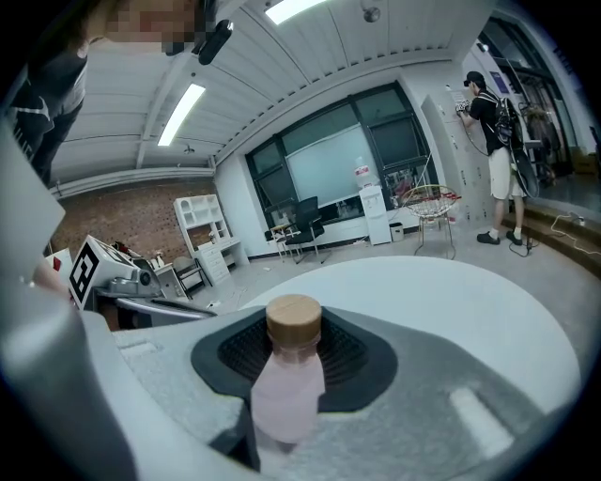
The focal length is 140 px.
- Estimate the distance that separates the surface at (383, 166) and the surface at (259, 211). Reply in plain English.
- A string stretched from the surface at (383, 166) to the surface at (259, 211) would measure 8.8 feet.
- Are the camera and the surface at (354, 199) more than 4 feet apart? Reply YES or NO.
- YES.
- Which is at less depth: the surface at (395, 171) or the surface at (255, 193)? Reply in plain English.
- Looking at the surface at (395, 171) and the surface at (255, 193), what sits nearer the lens is the surface at (395, 171).
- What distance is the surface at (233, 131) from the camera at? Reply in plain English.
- The camera sees the surface at (233, 131) at a depth of 8.0 feet.
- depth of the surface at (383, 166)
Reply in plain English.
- The depth at the surface at (383, 166) is 6.7 feet.
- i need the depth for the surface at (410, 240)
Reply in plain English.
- From the viewpoint of this photo, the surface at (410, 240) is 5.5 feet away.
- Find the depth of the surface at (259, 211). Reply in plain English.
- The camera sees the surface at (259, 211) at a depth of 10.6 feet.
